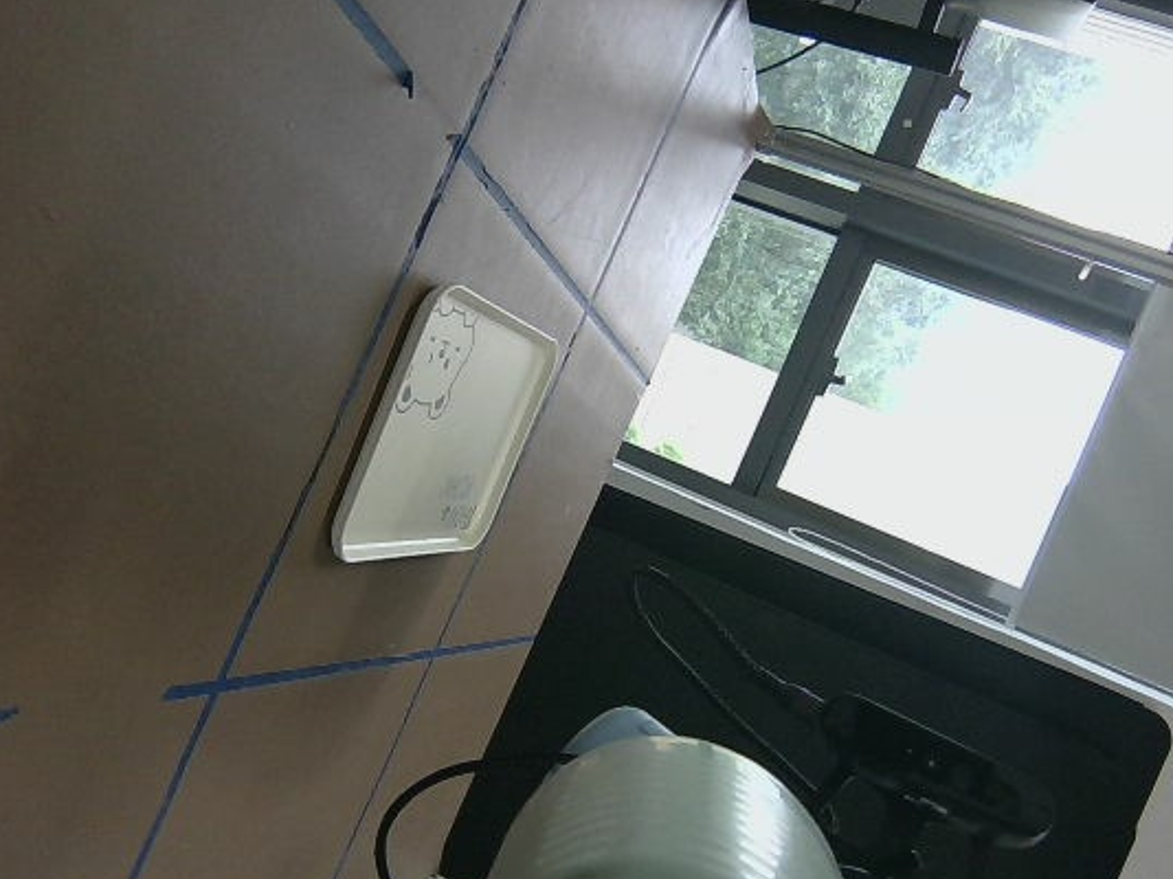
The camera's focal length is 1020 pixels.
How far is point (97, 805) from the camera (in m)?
0.601
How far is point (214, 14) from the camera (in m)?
0.442
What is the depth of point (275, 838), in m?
0.870
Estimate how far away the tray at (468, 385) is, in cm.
84.9
